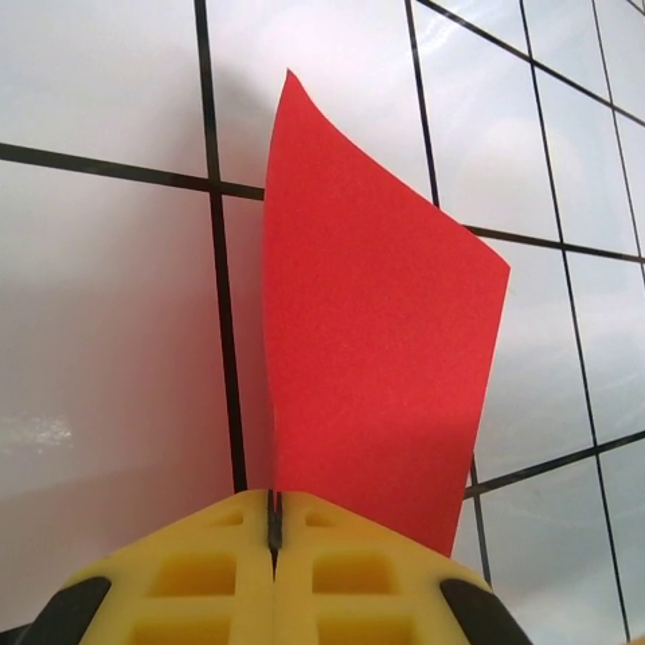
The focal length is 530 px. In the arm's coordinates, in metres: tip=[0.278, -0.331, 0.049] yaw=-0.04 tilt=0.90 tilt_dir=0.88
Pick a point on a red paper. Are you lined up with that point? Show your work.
Red paper: at (384, 294)
Where the gripper would land if lowered straight down: (169, 499)
Gap right in the image ≈ 0.063 m
Gap up in the image ≈ 0.058 m
Image right, in the arm's axes = (cos(yaw), sin(yaw)) = (cos(-0.04), sin(-0.04)) = (0.999, -0.040)
Image up, in the arm's axes = (-sin(yaw), cos(yaw)) = (0.040, 0.999)
Move = gap right * image right + gap up * image up = 0.063 * (0.999, -0.040) + 0.058 * (0.040, 0.999) = (0.065, 0.055) m
Goal = tip + move = (0.278, -0.331) + (0.065, 0.055) = (0.343, -0.276) m
Length of the move = sqrt(0.065^2 + 0.055^2) = 0.085 m
Lined up (within 0.02 m)? 0.085 >= 0.02, so no
